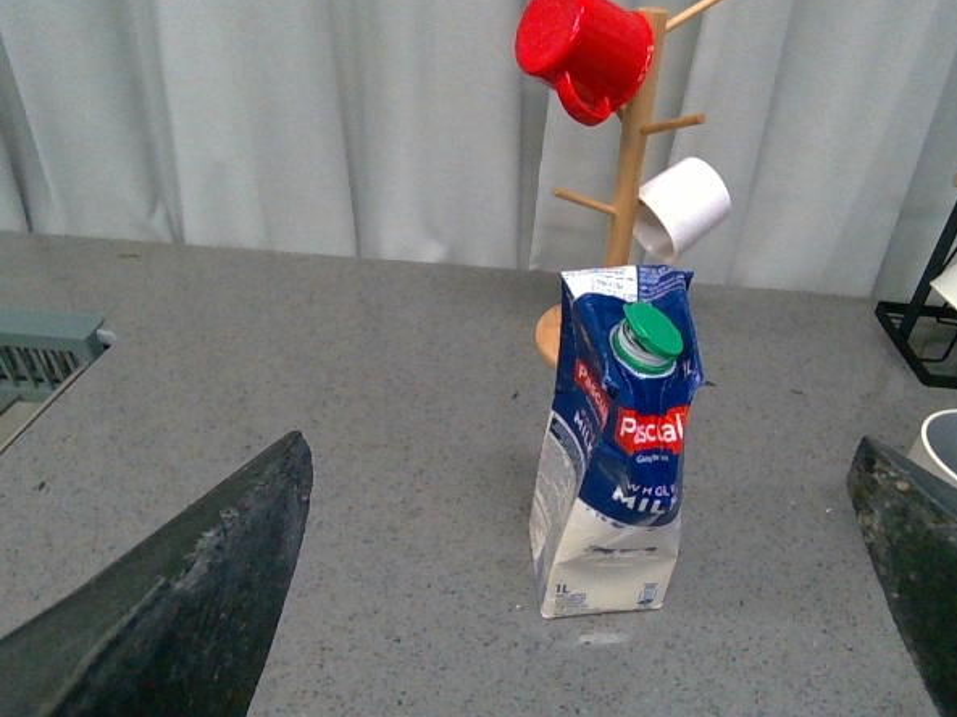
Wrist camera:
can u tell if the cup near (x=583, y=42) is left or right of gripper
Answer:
right
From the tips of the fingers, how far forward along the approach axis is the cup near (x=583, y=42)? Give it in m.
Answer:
0.369
